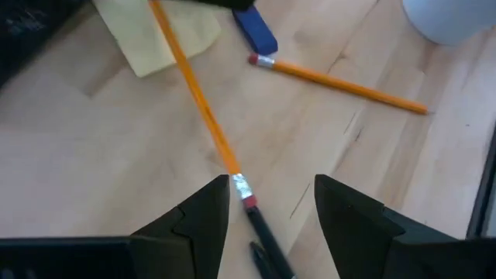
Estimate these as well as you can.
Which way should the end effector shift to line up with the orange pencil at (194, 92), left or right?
left

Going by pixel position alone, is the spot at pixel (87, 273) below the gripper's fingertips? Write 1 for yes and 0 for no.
1

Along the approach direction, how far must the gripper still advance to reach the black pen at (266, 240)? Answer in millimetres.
43

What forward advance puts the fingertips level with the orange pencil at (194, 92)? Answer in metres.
0.096

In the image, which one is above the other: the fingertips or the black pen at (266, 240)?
the fingertips

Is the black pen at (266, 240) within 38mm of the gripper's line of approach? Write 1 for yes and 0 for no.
0

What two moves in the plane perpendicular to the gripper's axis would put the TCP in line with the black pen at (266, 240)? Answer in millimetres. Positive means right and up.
[1, -68]

